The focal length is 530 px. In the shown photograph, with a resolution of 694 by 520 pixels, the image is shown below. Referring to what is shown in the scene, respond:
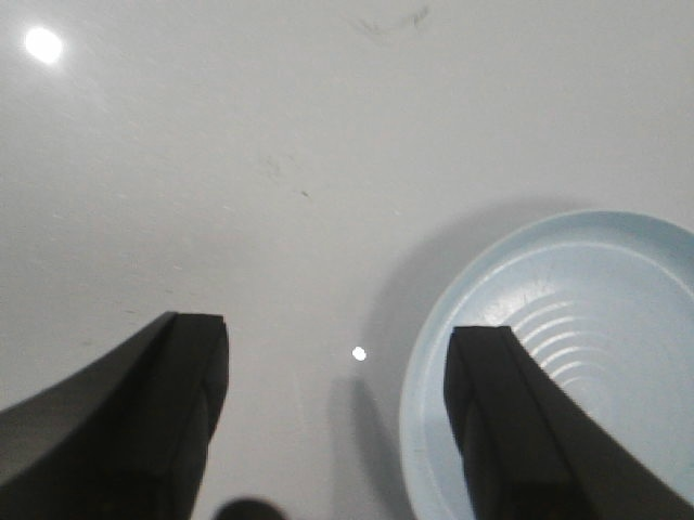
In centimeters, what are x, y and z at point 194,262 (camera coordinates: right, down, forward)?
(-6.3, 1.1, 22.0)

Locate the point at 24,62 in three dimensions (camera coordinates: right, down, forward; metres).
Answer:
(-0.126, -0.067, 0.208)

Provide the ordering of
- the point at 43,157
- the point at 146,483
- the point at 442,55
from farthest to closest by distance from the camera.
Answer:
the point at 442,55
the point at 43,157
the point at 146,483

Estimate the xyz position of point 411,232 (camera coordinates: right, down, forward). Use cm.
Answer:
(2.8, -0.1, 23.1)

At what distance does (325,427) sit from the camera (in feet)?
0.75

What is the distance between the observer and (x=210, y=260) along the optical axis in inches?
8.69

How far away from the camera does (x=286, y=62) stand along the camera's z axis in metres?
0.22

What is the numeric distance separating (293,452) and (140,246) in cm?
10.7

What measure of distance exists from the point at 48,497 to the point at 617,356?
0.794ft

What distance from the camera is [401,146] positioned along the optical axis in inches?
9.05

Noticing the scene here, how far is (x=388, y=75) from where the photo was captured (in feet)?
0.75

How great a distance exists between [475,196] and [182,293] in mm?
132

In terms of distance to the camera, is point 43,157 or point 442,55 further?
point 442,55

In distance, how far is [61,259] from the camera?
213 millimetres

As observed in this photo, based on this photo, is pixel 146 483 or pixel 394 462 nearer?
pixel 146 483

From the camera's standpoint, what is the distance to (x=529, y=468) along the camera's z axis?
0.07 m

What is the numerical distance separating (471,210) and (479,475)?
0.530 feet

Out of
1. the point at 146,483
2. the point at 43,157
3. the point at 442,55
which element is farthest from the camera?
the point at 442,55

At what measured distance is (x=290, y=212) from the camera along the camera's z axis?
22.4 centimetres

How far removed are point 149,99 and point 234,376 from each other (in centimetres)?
11.9

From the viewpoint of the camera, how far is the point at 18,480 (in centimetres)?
6.3

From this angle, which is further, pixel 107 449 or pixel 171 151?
pixel 171 151

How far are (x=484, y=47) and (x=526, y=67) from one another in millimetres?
21
